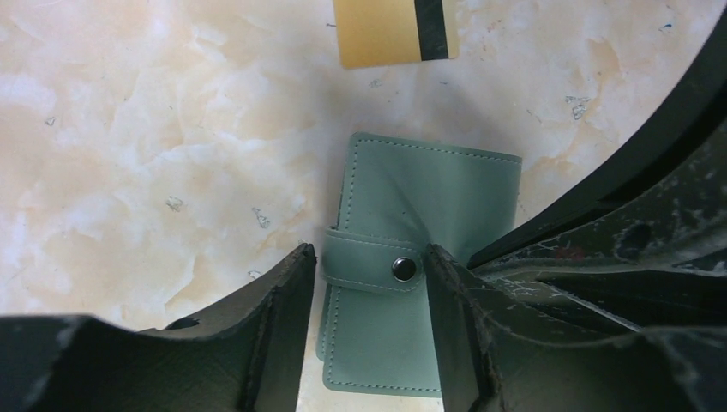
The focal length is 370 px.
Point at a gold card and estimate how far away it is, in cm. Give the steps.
Location: (394, 32)
Endpoints: (338, 34), (455, 24)
Apparent size = √((455 - 338)² + (34 - 24)²) = 117 px
Physical size ≈ 5.3 cm
Distance = focal length × physical size / apparent size = 370 × 5.3 / 117 = 16.8 cm
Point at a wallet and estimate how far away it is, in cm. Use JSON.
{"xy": [430, 192], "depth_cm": 15.2}
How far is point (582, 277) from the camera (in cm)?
10.5
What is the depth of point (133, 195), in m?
0.16
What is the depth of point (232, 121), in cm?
16.3
